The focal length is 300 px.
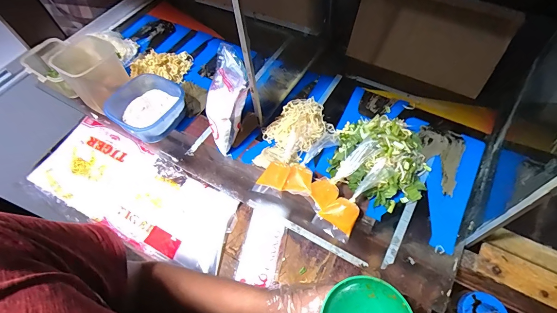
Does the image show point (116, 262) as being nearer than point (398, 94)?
Yes

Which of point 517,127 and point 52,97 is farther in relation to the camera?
point 52,97

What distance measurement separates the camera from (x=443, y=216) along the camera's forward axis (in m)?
0.46

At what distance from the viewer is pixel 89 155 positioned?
2.375ft

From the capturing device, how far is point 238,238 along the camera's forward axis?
1.962ft

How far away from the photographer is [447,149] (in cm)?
52.0

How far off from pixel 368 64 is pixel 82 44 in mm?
589

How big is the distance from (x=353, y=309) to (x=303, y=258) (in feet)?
0.52

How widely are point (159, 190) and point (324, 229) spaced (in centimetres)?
38.7

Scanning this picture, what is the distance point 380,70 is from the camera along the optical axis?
0.65 m

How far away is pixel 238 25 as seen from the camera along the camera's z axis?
1.285 ft

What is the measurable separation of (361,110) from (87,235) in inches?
18.74

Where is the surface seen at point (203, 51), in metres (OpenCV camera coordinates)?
(-0.171, -0.240, 0.699)

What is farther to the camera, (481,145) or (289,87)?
(289,87)

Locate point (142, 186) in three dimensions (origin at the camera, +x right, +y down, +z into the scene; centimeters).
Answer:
(-29.4, 6.6, 65.8)

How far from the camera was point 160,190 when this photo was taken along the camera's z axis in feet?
2.15

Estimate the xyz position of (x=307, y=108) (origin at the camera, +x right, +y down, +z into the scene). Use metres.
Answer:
(0.051, -0.086, 0.541)

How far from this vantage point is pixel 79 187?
26.89 inches

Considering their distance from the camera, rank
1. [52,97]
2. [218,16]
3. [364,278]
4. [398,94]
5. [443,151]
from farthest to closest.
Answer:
[52,97] > [218,16] > [398,94] > [443,151] > [364,278]

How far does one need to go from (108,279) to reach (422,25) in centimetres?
63.7

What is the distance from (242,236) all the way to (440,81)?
49.5 centimetres

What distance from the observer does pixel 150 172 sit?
2.222ft

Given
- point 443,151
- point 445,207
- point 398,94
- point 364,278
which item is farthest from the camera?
point 398,94
